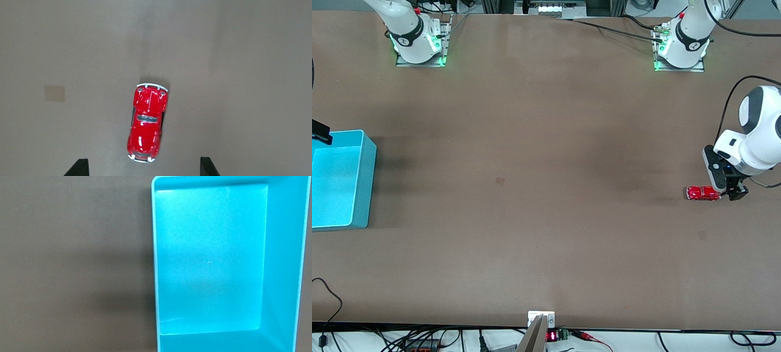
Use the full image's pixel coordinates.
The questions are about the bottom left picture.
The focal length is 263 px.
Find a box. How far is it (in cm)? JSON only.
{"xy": [285, 271], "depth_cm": 45.8}
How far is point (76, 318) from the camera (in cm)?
54.3
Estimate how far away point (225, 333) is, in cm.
54.7
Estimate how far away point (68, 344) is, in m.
0.56
